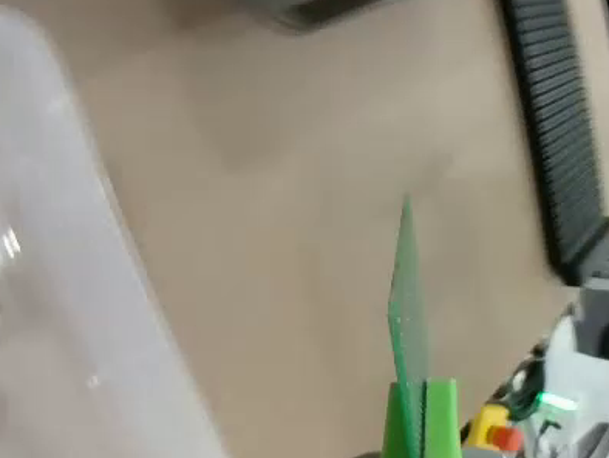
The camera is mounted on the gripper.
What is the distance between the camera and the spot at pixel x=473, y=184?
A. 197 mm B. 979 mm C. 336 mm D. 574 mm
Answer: D
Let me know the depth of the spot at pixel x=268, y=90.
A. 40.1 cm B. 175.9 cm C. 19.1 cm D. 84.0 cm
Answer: A
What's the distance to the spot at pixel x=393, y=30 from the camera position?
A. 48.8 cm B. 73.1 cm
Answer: A
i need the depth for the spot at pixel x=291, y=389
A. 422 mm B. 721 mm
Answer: A
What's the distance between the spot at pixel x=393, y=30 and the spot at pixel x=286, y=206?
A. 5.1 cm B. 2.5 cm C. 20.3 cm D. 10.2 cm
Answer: C
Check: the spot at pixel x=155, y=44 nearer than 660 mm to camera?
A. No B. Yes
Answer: B
